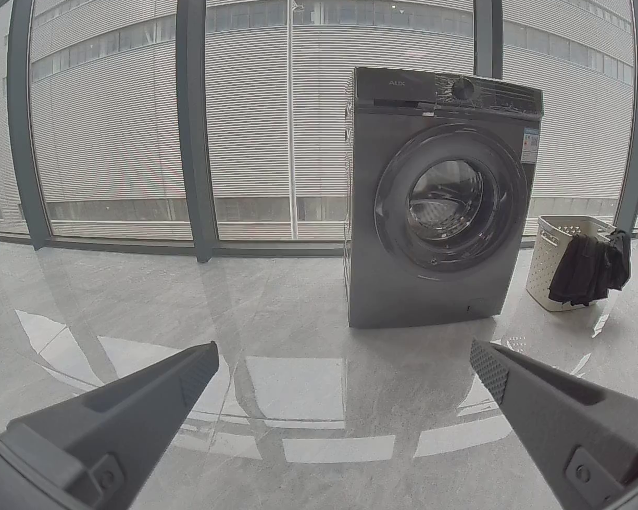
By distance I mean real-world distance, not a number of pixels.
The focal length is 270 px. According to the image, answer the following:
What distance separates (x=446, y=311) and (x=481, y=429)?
16.20 inches

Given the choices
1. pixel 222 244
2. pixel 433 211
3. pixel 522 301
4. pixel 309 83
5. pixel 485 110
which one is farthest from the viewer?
pixel 222 244

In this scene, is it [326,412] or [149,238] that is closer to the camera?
[326,412]

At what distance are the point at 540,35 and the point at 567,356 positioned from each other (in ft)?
5.273

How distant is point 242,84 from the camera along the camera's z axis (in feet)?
3.699

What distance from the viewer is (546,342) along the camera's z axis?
0.762 m

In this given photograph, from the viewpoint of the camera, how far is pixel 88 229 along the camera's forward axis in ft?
5.053

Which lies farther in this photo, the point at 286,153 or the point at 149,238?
the point at 149,238

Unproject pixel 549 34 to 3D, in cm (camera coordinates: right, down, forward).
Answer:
(129.1, -118.5, 86.4)

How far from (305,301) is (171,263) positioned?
814 millimetres

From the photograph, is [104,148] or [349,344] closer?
[349,344]

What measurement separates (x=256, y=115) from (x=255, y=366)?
1097 millimetres

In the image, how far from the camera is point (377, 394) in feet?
2.323

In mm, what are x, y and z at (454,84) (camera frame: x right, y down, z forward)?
(348, -431, 553)

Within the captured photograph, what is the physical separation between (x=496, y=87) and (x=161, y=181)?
5.276 feet

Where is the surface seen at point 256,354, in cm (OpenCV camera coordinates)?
(-20.0, 32.3, 85.4)

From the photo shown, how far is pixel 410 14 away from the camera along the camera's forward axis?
925mm

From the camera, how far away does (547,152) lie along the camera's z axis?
1.194m

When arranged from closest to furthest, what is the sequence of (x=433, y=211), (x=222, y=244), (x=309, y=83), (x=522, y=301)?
(x=433, y=211) < (x=522, y=301) < (x=309, y=83) < (x=222, y=244)

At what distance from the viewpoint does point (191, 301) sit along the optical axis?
1.104 metres

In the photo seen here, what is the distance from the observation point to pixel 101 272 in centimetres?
127.8

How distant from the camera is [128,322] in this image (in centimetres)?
95.5

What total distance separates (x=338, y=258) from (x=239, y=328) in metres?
0.663
